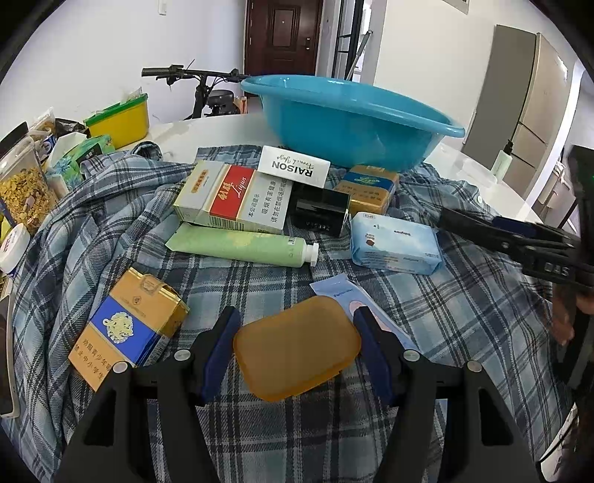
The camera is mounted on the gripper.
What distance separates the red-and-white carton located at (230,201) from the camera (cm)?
I'd say 16.9 centimetres.
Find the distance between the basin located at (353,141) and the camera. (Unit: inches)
The basin located at (353,141) sits about 8.8 inches away.
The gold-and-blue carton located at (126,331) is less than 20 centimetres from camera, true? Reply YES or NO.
YES
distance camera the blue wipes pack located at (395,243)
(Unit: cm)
Depth: 16.5 centimetres.
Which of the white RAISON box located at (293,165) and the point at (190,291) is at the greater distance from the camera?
My answer is the white RAISON box located at (293,165).
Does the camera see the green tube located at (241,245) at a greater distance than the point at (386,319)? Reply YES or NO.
YES
